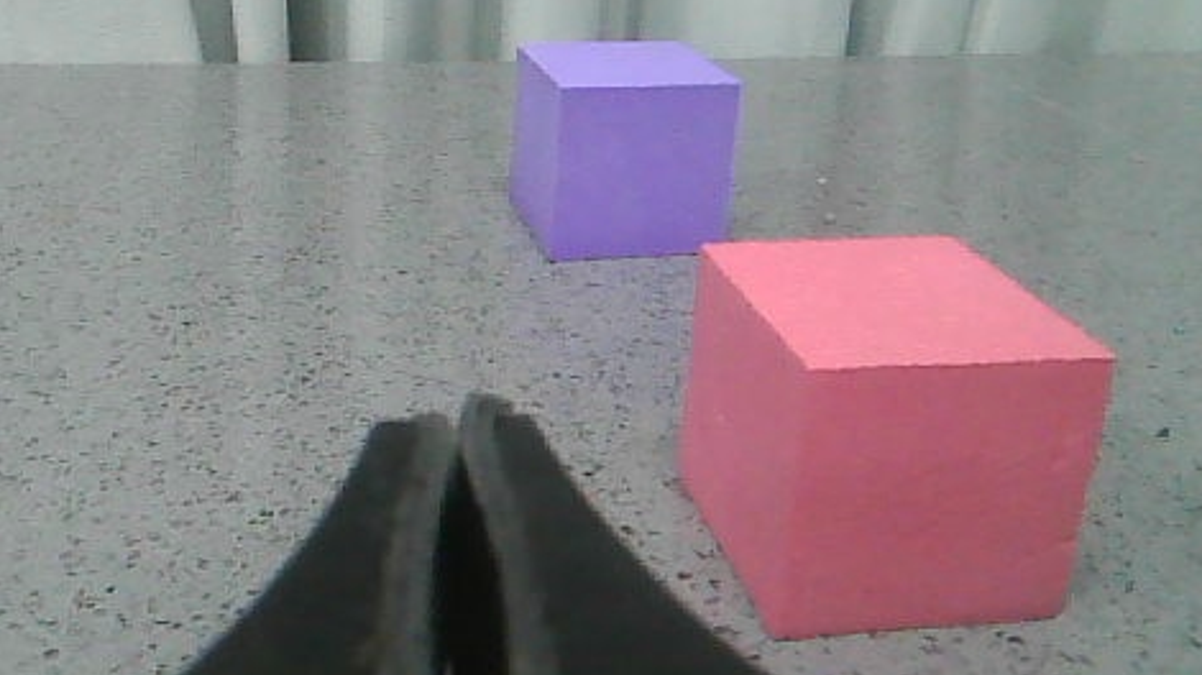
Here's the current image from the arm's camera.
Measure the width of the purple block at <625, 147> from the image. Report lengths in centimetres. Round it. 8 centimetres.
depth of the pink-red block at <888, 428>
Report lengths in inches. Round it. 9 inches.
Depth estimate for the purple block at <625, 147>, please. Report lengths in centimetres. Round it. 40 centimetres.
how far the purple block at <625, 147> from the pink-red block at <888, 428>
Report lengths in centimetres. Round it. 18 centimetres.
